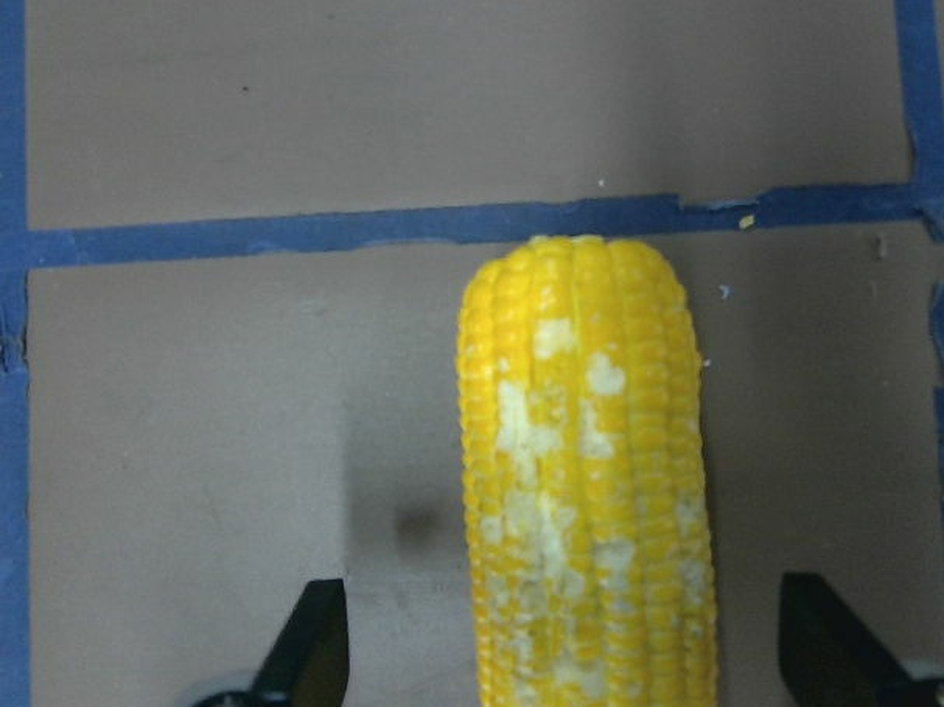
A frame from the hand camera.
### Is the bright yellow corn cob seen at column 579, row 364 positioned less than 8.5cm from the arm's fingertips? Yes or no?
yes

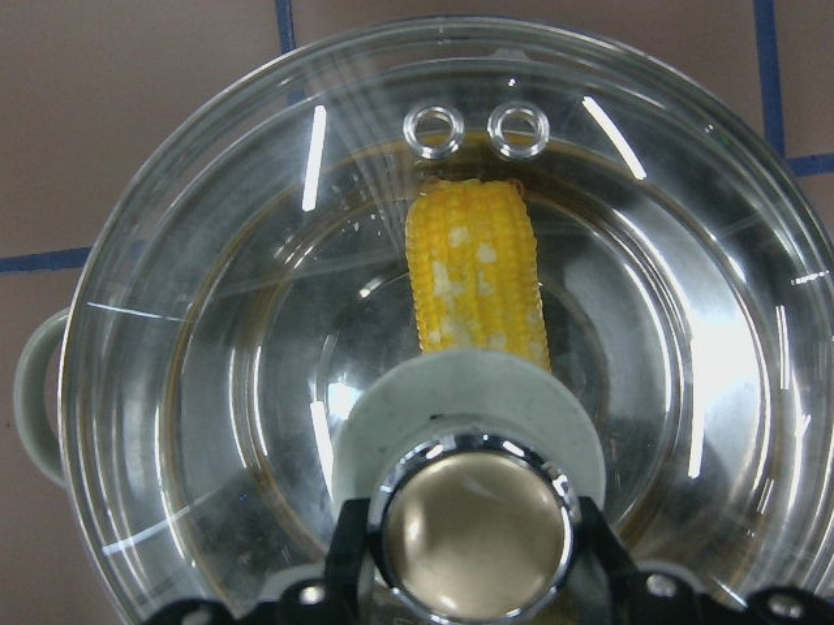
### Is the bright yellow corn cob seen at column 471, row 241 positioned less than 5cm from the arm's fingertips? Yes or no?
no

